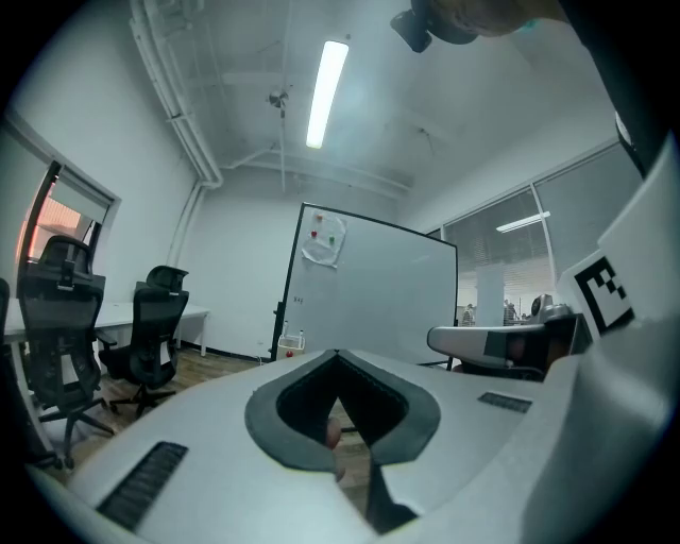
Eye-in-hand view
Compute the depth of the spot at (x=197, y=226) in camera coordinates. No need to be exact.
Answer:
217 centimeters, roughly.
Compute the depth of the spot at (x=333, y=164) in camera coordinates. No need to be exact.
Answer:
250 centimeters, roughly.
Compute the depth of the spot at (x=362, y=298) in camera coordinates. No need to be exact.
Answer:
89 centimeters, roughly.
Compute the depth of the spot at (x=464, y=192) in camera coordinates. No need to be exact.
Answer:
170 centimeters, roughly.
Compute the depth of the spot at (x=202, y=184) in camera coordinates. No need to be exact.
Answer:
202 centimeters, roughly.
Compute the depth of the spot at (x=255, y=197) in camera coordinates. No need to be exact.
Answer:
252 centimeters, roughly.
